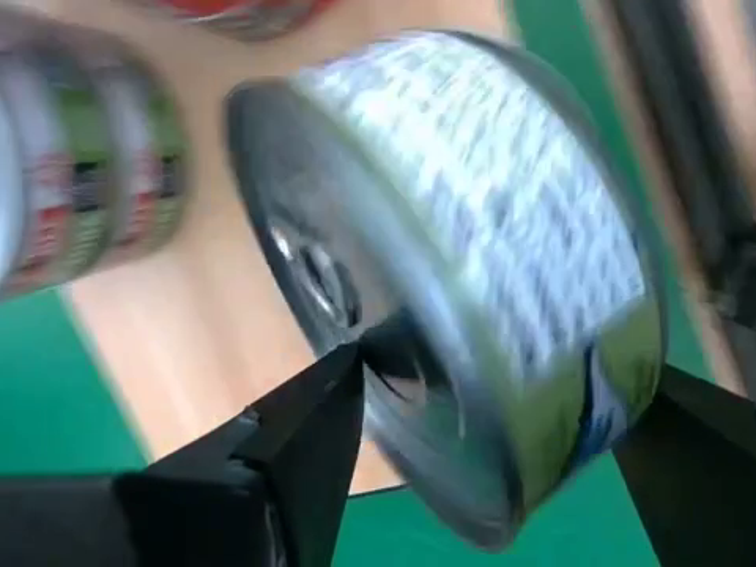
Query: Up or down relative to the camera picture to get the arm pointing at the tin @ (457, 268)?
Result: up
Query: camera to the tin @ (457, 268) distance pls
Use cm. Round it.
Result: approximately 6 cm
